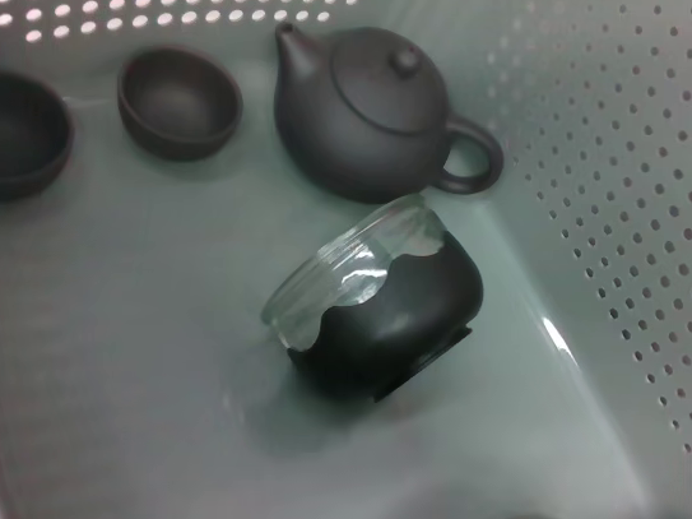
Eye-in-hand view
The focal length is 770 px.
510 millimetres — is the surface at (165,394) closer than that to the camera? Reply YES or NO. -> YES.
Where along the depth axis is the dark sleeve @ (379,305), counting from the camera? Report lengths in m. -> The dark sleeve @ (379,305) sits 0.245 metres from the camera.
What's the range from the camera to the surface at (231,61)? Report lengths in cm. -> The z-distance from the camera to the surface at (231,61) is 34.4 centimetres.
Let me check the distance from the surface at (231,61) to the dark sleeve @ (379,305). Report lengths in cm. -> The distance separating the surface at (231,61) and the dark sleeve @ (379,305) is roughly 15.5 centimetres.
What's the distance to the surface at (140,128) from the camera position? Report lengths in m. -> The surface at (140,128) appears at a camera distance of 0.304 metres.
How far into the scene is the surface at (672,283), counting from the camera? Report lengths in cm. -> The estimated depth of the surface at (672,283) from the camera is 29.3 centimetres.
